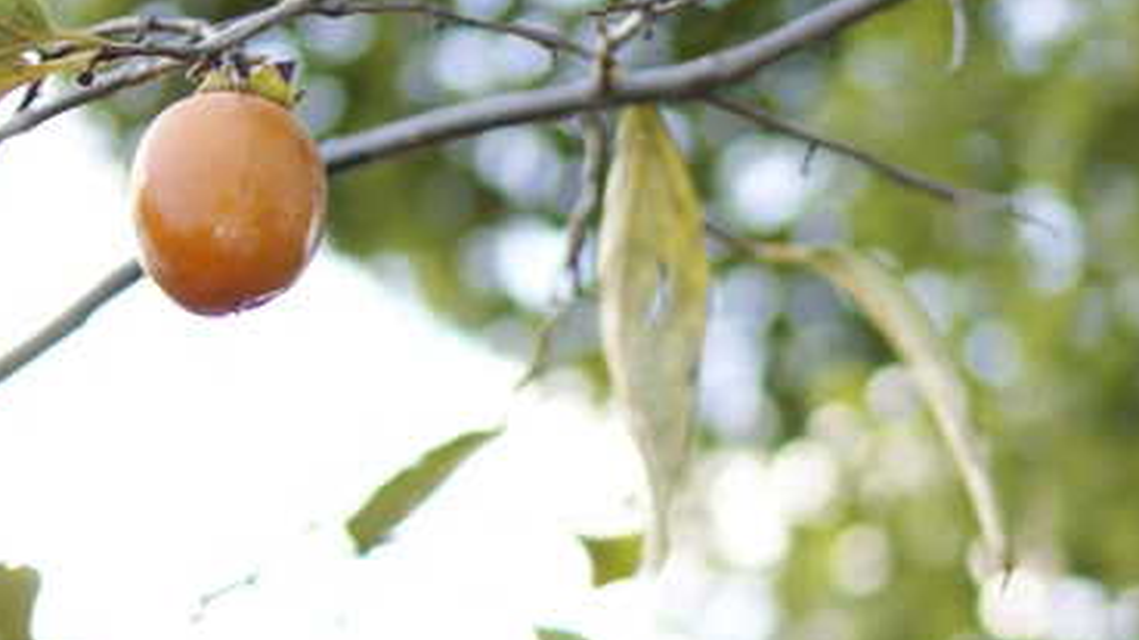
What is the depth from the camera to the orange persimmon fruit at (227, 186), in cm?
122.2
